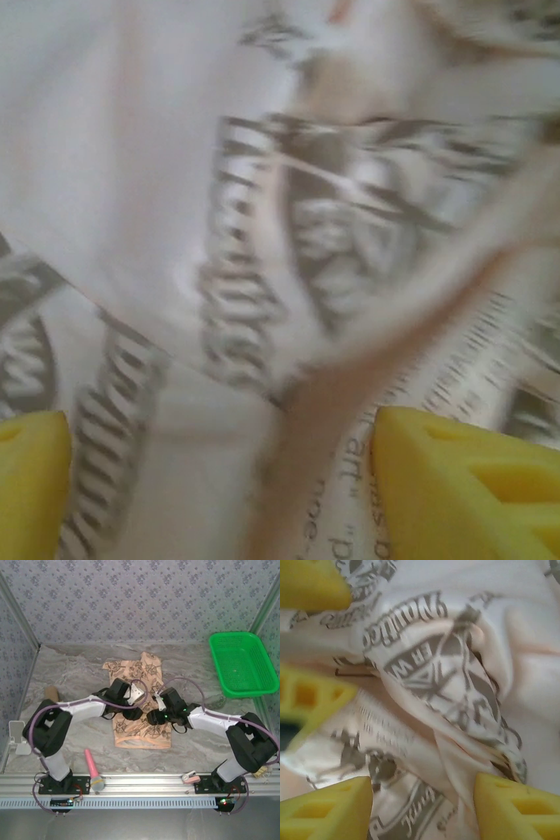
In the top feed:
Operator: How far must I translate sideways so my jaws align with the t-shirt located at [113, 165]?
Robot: left 2.3 cm
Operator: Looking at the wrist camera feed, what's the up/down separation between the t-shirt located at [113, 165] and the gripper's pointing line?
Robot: up 3.9 cm
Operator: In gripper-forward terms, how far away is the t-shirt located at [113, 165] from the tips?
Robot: ~4.0 cm
